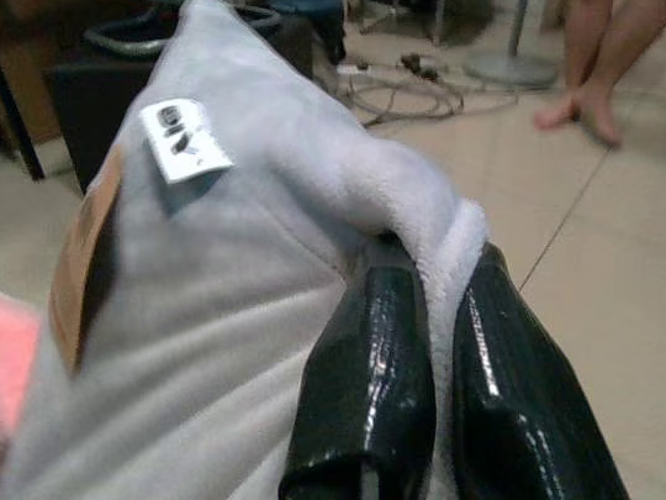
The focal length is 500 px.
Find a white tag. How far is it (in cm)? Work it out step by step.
Position in the image: (185, 148)
Edges: (152, 149), (210, 129)
Apparent span = √((210 - 152)² + (149 - 129)²) = 61 px
Real span ≈ 1.6 cm
Distance from the camera = focal length · real span / apparent span = 500 · 1.6 / 61 = 13.1 cm
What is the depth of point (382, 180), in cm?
9.4
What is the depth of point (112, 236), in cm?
13.9
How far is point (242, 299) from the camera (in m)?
0.111
